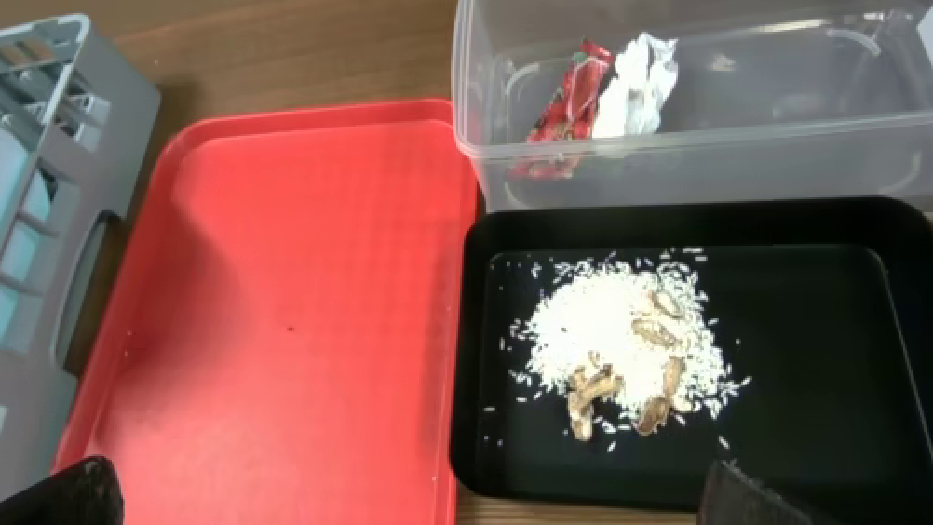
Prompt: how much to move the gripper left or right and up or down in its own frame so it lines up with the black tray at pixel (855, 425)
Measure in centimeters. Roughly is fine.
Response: 25 centimetres right / 15 centimetres down

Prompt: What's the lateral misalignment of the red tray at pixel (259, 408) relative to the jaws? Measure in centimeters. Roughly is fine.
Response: 11 centimetres left

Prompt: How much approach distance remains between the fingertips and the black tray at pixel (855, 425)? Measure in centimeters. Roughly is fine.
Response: 20 centimetres

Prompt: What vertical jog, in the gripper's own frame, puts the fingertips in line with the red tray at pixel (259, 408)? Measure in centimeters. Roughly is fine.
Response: 20 centimetres down

